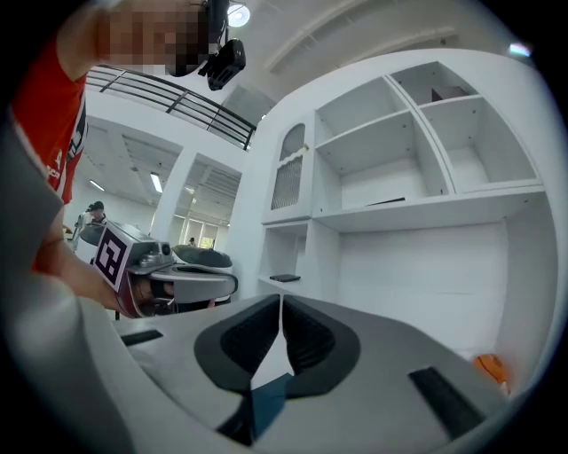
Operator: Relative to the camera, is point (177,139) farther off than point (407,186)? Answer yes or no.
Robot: Yes
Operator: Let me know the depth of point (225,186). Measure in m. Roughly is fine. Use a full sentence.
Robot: The camera is separated from point (225,186) by 2.6 metres.
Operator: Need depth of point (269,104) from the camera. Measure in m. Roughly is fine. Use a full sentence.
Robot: In camera coordinates, point (269,104) has a depth of 2.3 metres.
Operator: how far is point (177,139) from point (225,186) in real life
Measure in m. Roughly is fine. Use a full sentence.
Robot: The Euclidean distance from point (225,186) to point (177,139) measures 1.4 metres.
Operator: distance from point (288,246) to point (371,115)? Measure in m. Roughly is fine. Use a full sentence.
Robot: The distance of point (288,246) from point (371,115) is about 0.8 metres.
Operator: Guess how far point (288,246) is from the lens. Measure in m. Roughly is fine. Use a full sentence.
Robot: From where the picture was taken, point (288,246) is about 0.7 metres away.
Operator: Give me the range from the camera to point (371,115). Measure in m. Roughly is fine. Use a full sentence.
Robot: Point (371,115) is at a depth of 0.5 metres.
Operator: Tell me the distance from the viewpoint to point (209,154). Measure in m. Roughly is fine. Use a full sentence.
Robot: Point (209,154) appears at a camera distance of 1.6 metres.
